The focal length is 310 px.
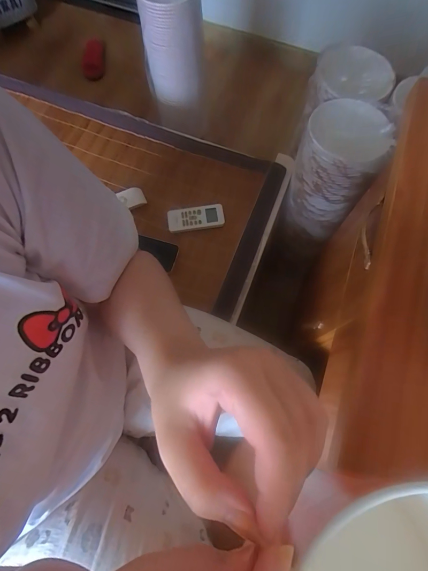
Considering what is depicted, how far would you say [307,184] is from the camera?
69.1cm

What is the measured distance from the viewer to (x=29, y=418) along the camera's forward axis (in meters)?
0.275

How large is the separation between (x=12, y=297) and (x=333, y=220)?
72.8 centimetres

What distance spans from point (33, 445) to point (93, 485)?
18.2 cm

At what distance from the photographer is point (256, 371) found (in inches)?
6.35

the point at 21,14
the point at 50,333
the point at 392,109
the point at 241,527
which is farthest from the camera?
the point at 21,14

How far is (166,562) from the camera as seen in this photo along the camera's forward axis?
0.447ft

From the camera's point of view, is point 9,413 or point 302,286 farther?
point 302,286

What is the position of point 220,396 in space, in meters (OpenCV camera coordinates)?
(0.003, 0.057, 0.158)

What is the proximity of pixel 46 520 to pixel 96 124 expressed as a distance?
86.2 cm

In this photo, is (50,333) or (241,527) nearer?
(241,527)

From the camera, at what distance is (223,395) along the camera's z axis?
0.157 metres

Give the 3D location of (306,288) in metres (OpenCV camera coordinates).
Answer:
(0.316, 0.010, 1.050)

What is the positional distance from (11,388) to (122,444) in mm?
294

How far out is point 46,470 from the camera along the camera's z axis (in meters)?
0.301

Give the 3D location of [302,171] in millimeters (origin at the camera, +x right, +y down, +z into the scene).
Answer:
(197, -256, 686)

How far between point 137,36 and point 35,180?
1.838 metres

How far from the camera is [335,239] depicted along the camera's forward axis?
774 mm

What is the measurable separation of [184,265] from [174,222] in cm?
10.5

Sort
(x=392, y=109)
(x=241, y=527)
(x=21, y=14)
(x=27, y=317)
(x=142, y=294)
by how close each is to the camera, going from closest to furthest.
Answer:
(x=241, y=527) < (x=27, y=317) < (x=142, y=294) < (x=392, y=109) < (x=21, y=14)

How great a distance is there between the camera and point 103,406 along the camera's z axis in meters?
0.387

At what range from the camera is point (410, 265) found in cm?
33.0
